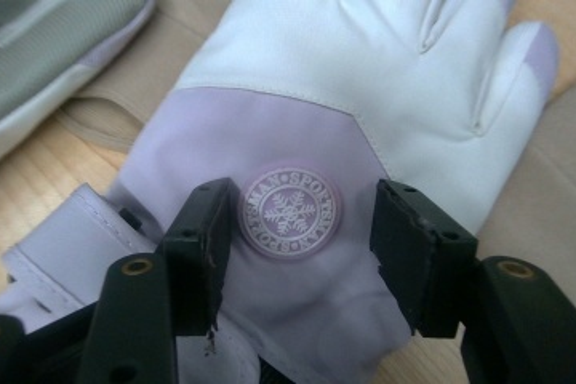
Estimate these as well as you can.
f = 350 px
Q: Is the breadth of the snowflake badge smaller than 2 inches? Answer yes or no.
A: yes
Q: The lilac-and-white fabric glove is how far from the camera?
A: 4 inches
